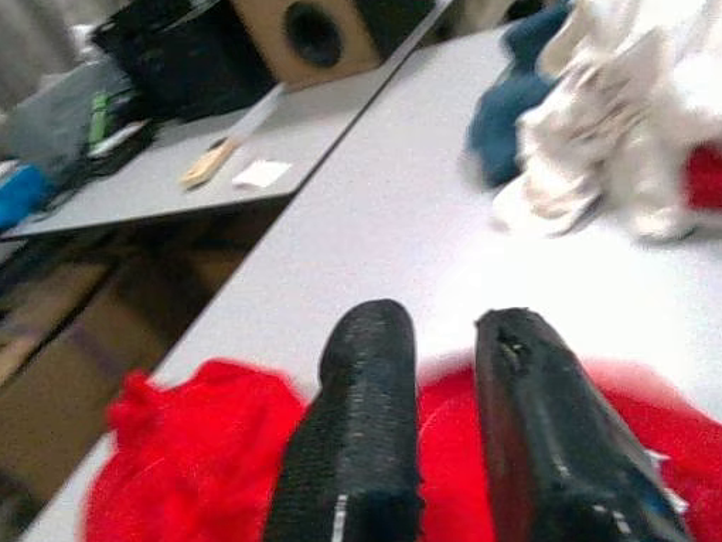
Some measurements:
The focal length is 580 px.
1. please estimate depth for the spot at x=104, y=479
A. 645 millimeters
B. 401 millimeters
B
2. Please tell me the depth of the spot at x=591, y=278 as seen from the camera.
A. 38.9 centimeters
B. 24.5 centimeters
A
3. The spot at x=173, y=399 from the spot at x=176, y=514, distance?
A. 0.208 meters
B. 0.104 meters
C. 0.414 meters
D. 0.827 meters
B
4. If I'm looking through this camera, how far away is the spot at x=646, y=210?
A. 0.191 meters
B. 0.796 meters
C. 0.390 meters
C
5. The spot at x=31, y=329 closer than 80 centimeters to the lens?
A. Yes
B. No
B
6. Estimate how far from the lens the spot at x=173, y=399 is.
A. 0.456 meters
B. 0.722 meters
A
